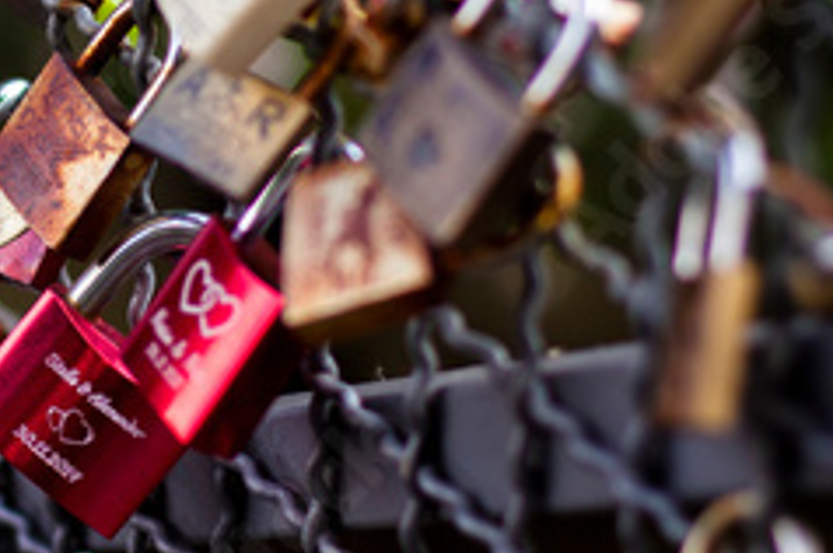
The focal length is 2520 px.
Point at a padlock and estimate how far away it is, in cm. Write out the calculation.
Position in the image: (712, 281)
Opposite edges: (694, 428), (726, 92)
Size in pixels = √((726 − 694)² + (428 − 92)²) = 338 px
True size ≈ 5.9 cm
Distance from the camera = focal length × true size / size in pixels = 2520 × 5.9 / 338 = 44.0 cm
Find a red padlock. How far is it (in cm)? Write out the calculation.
Position in the image: (82, 393)
Opposite edges: (61, 505), (134, 229)
Size in pixels = √((134 − 61)² + (505 − 229)²) = 285 px
True size ≈ 6.1 cm
Distance from the camera = focal length × true size / size in pixels = 2520 × 6.1 / 285 = 53.9 cm
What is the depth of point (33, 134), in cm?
54.3
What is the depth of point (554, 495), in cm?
50.3
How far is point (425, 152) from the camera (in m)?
0.45
